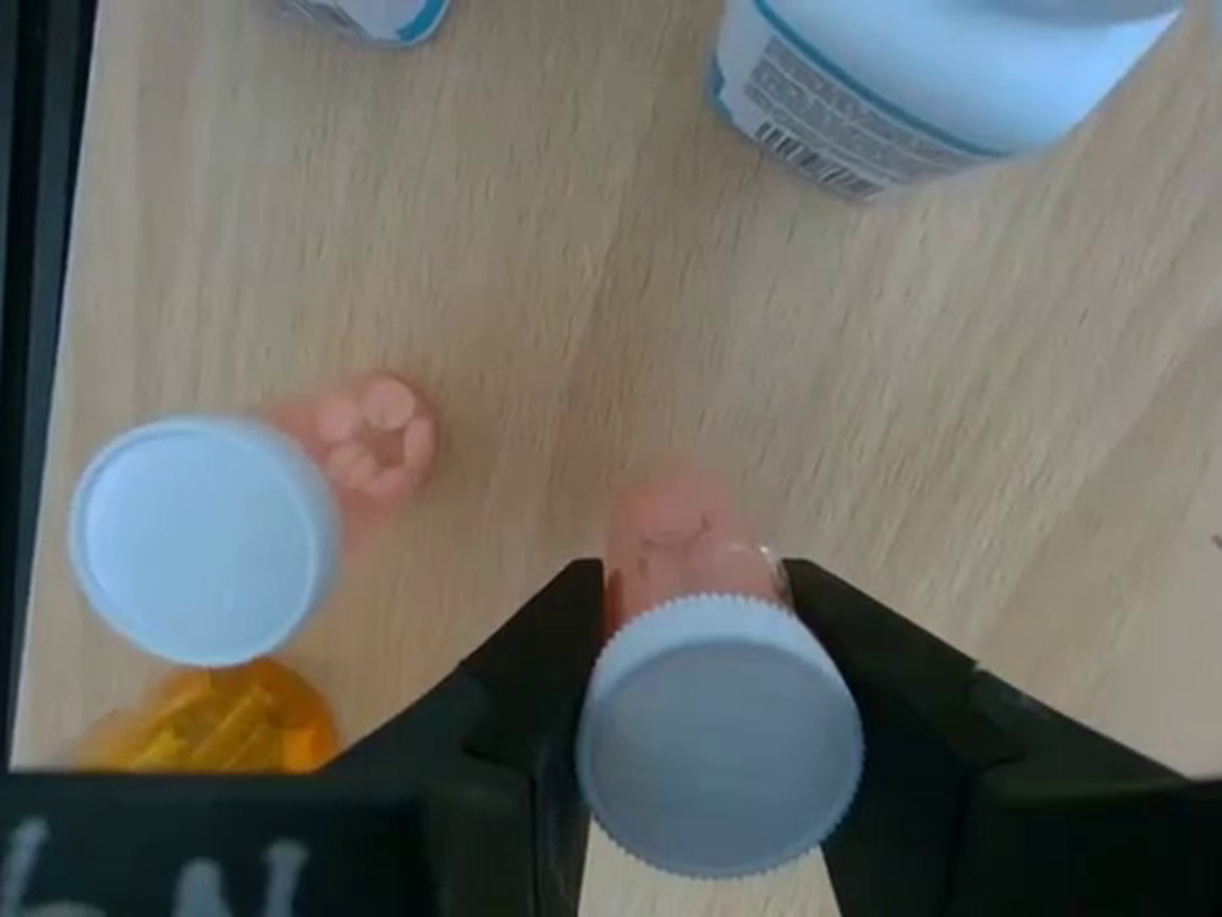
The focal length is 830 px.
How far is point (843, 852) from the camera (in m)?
0.08
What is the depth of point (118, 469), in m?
0.08
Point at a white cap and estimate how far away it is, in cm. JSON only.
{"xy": [724, 722], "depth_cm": 7.3}
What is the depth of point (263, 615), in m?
0.09
